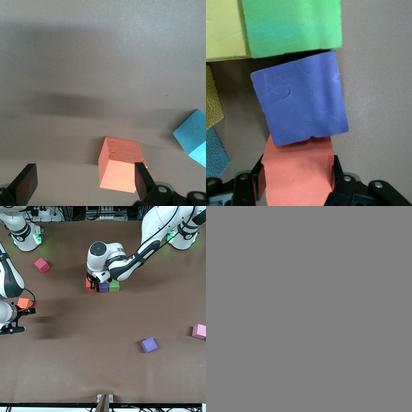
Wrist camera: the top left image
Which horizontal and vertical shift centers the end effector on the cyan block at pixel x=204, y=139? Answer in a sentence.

Slide 16.3cm to the right and 0.1cm up.

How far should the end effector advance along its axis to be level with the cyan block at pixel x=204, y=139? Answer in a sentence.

That'd be 6.8cm.

